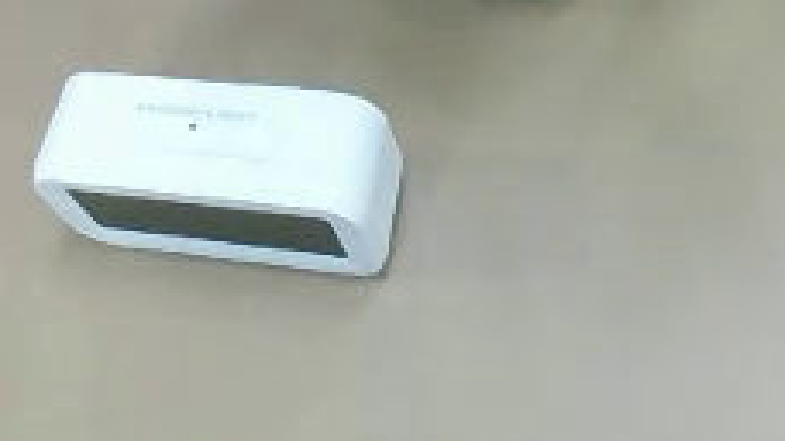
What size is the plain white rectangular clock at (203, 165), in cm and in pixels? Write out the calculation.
Actual size ≈ 13.8 cm
Edge pixels: (41, 145), (396, 190)
Size in pixels = √((396 − 41)² + (190 − 145)²) = 358 px
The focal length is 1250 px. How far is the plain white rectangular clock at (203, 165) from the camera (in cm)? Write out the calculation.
Distance from the camera = focal length × actual size ÷ size in pixels = 1250 × 13.8 ÷ 358 = 48.2 cm
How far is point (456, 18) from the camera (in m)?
0.537
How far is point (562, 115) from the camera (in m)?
0.513
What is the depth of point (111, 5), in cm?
57.1
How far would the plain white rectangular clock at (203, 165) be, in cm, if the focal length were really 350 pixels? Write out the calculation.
Distance from the camera = focal length × actual size ÷ size in pixels = 350 × 13.8 ÷ 358 = 13.5 cm
